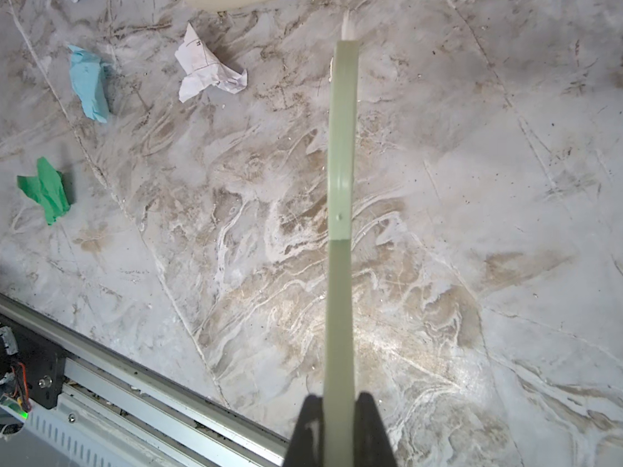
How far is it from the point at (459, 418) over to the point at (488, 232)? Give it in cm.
13.6
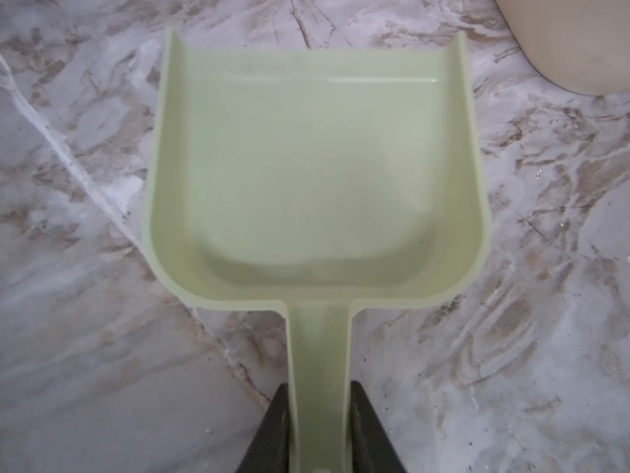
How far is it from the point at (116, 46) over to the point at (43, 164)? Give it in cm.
7.3
